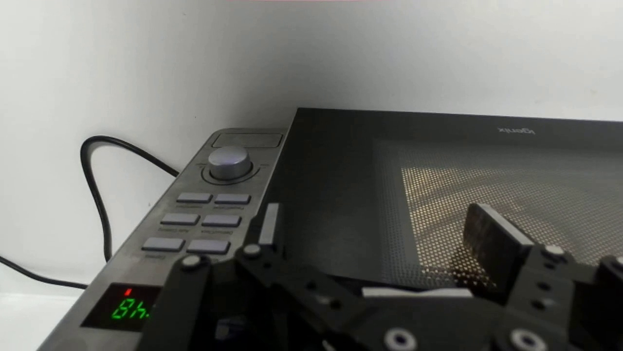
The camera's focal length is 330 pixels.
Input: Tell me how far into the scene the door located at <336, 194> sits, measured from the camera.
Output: 20.3 centimetres
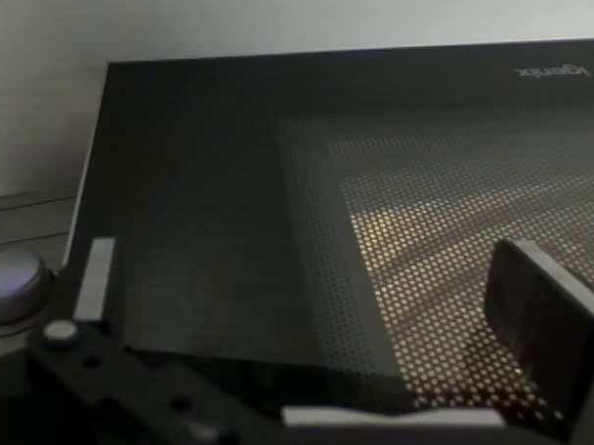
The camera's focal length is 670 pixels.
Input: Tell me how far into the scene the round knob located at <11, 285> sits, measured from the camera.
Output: 24.4 centimetres
